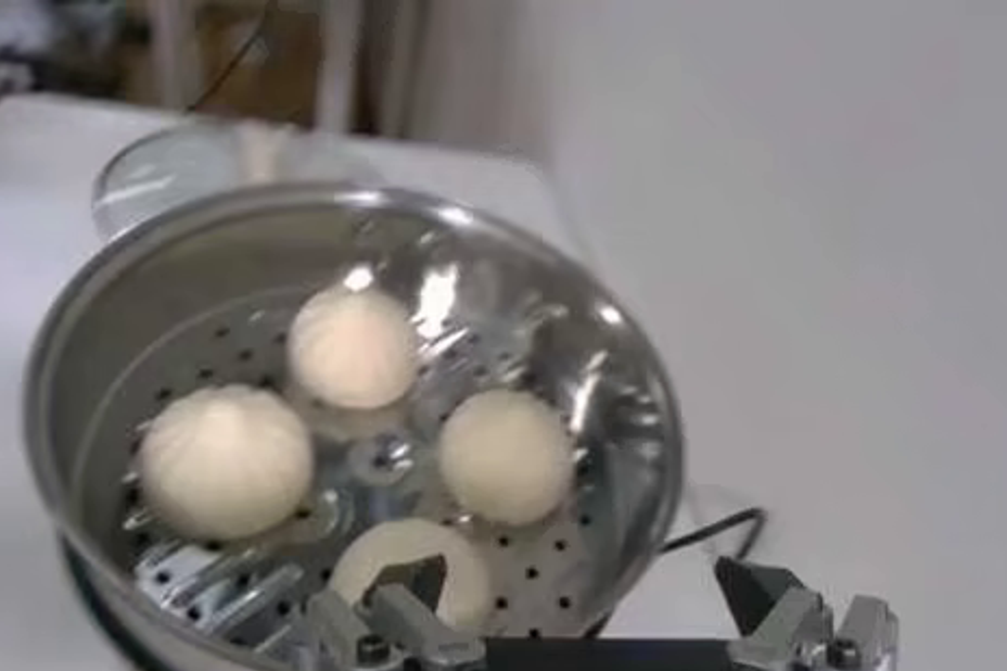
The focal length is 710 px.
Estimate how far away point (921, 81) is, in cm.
41.4
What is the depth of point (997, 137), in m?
0.372
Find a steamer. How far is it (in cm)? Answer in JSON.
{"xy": [66, 348], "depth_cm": 31.0}
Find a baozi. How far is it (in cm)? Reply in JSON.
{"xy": [226, 459], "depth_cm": 32.2}
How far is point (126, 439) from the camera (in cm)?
35.6
